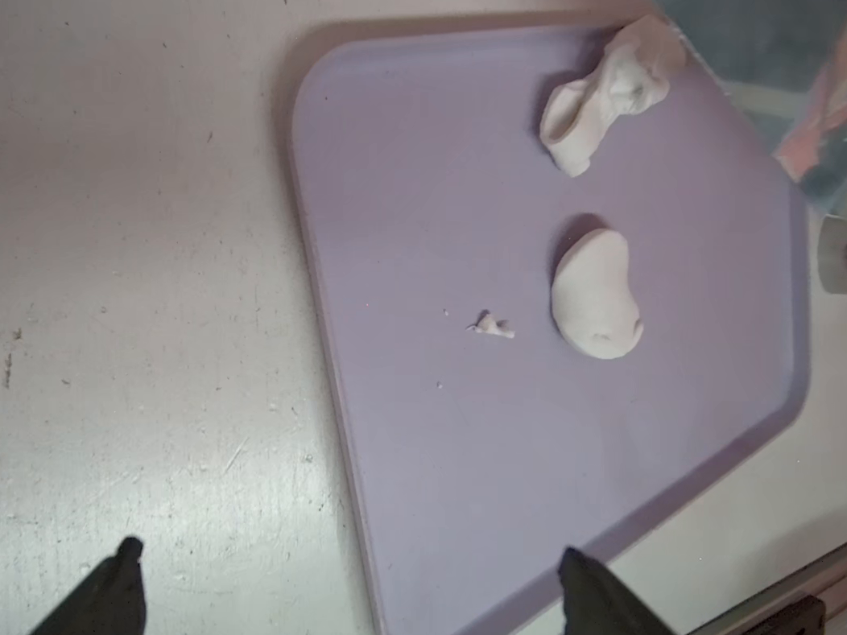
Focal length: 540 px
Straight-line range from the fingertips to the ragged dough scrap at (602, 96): 25 cm.
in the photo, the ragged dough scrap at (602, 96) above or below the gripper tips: Above.
